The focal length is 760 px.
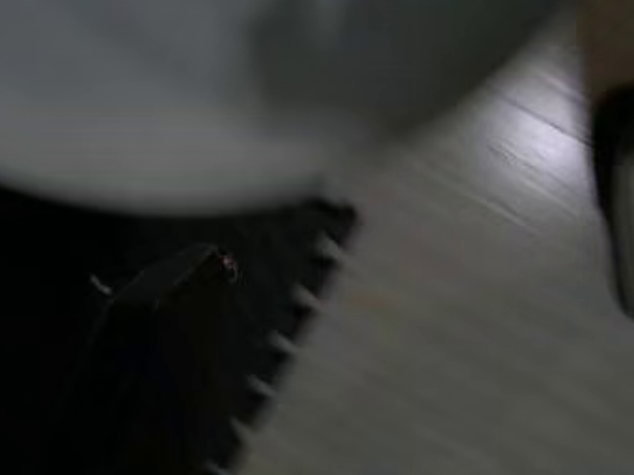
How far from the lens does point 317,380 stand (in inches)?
27.46

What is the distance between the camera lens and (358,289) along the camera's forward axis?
2.167ft

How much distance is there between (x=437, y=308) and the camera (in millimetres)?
648

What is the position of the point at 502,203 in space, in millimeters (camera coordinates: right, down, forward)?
(152, -27, 611)

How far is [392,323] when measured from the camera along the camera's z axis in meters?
0.662

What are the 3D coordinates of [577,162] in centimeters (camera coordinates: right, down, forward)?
(20.8, -6.0, 59.0)

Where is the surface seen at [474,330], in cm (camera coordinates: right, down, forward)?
(13.5, 8.0, 64.6)

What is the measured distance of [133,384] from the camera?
80 millimetres

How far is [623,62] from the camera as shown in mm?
538

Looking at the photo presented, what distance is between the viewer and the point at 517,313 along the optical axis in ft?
2.071

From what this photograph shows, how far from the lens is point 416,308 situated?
25.69 inches

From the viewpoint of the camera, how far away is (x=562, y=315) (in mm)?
621
